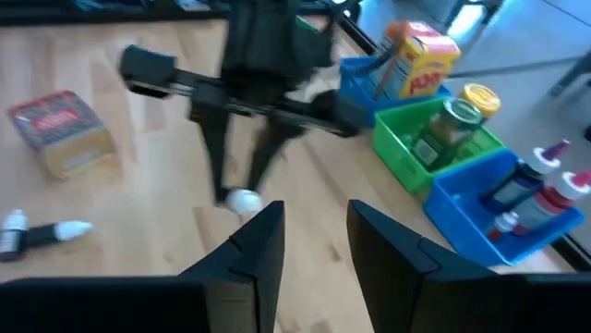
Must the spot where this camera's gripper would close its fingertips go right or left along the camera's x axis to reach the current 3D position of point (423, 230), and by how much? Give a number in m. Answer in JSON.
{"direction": "right", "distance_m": 0.147}

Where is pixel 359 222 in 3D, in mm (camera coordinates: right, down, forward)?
(19, 17, 89)

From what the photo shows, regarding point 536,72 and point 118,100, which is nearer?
point 118,100

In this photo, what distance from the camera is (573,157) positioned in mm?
1936

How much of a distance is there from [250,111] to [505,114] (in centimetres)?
246.2

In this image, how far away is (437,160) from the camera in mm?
380

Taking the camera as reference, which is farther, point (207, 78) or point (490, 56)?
point (490, 56)

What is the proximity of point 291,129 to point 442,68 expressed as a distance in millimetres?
308

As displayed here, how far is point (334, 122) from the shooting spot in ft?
0.78

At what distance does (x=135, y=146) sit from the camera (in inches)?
14.48

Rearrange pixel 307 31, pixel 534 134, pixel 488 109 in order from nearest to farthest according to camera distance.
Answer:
pixel 307 31
pixel 488 109
pixel 534 134

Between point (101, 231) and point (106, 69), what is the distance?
275 millimetres

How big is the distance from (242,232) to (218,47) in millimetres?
525

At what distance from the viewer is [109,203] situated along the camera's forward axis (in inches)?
12.43

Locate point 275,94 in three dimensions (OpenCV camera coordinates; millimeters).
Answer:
(-14, -53, 227)

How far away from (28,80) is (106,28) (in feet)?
0.56

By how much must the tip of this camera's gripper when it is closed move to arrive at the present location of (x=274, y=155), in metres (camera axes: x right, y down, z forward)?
(-0.026, -0.025, 0.129)

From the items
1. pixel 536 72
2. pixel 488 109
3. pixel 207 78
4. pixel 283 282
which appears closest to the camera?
pixel 207 78

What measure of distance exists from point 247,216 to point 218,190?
116mm

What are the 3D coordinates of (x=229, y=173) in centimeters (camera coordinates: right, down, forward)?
(-7.9, 1.1, 36.8)

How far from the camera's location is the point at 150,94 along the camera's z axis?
243 mm

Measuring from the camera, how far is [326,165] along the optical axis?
0.40 meters

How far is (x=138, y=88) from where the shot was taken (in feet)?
0.74

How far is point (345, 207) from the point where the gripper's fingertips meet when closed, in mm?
264

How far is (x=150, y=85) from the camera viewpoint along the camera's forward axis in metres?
0.20

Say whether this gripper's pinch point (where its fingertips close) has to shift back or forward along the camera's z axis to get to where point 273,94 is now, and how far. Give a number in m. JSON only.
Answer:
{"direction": "forward", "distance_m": 0.117}

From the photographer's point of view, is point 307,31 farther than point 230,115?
No
